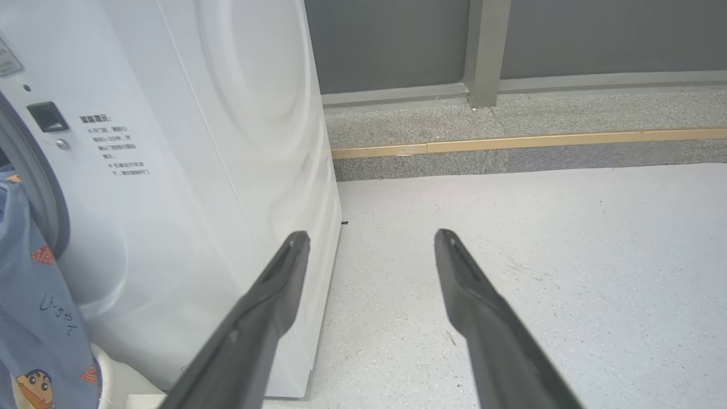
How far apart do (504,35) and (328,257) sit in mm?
850

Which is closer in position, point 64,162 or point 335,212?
point 64,162

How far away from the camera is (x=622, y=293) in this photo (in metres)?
0.587

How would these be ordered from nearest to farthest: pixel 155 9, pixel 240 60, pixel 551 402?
pixel 551 402
pixel 155 9
pixel 240 60

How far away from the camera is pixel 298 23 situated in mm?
547

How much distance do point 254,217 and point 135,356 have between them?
0.283m

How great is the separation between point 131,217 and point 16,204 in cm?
12.1

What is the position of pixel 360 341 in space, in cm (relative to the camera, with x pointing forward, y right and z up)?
(57.5, -0.7, -25.7)

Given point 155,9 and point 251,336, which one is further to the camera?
point 155,9

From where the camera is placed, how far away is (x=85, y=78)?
7.74 inches

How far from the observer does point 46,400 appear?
0.331m

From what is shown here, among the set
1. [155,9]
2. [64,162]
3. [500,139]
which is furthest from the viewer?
[500,139]

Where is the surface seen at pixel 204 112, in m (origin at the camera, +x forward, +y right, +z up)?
(0.267, -0.132, 0.076)

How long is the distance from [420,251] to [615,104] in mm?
854

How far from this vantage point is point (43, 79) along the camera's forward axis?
200 millimetres

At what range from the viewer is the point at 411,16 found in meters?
1.043

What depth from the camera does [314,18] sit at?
3.455 ft

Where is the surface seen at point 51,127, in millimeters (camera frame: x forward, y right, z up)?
(241, -239, 60)

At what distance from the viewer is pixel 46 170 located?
26.9 centimetres

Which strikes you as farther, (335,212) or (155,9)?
(335,212)

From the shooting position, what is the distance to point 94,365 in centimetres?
35.9

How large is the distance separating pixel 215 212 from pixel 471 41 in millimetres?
1042

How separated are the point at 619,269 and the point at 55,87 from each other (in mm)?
883
